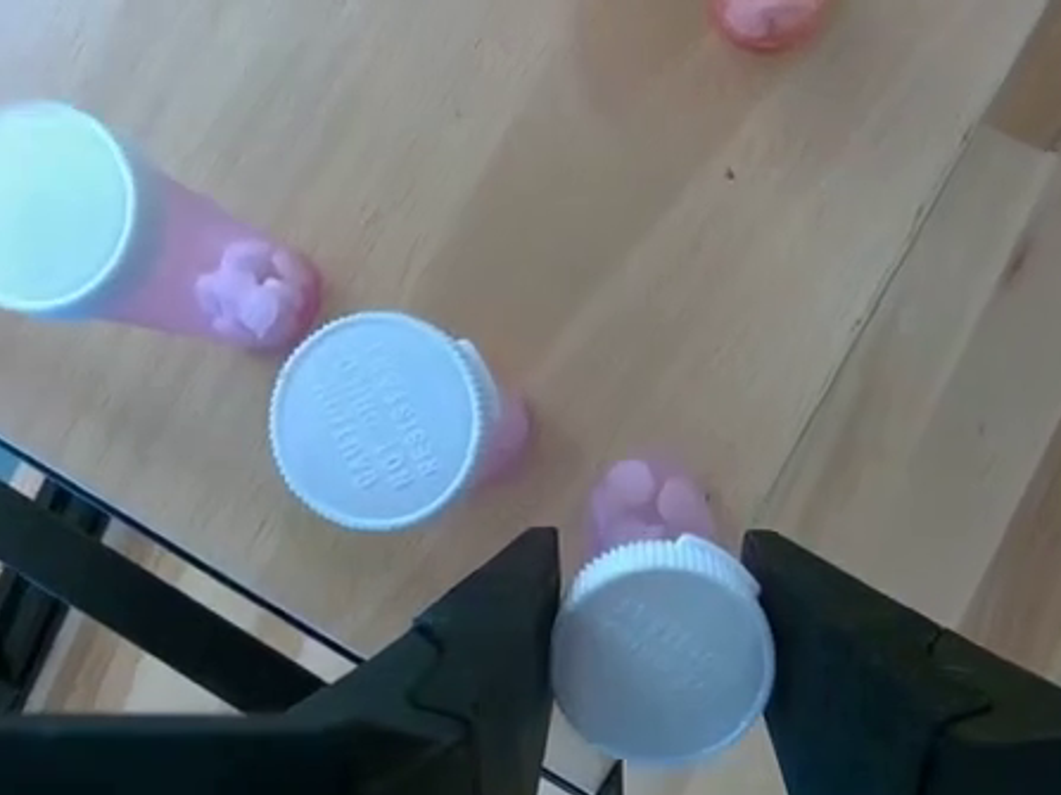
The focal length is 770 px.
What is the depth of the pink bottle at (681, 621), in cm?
8.8
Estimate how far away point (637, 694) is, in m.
0.088
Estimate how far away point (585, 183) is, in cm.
15.1
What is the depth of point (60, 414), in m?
0.157
